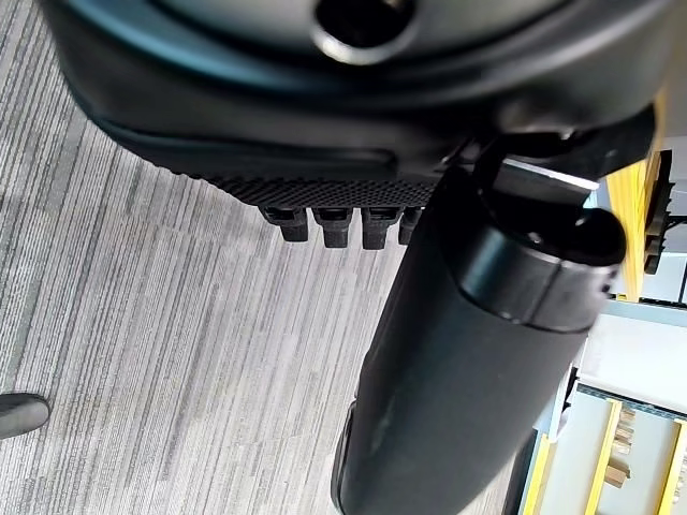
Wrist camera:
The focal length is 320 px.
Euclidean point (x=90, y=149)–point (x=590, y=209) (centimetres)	68
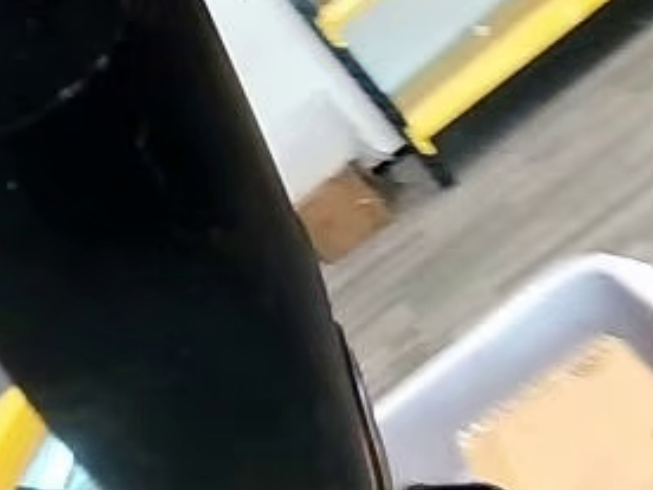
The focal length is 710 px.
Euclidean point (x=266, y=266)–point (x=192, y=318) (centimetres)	1
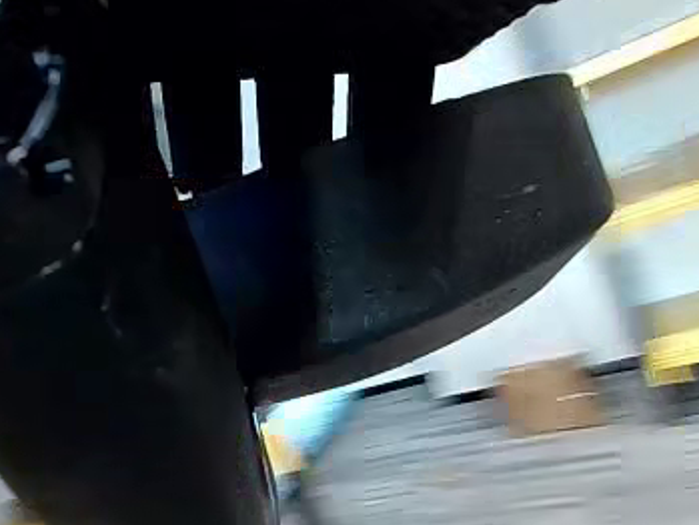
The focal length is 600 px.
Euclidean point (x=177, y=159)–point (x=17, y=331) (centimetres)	6
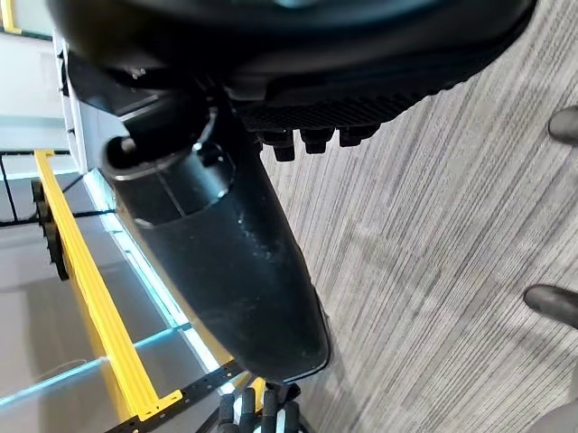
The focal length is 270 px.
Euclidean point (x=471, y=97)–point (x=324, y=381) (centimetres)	96
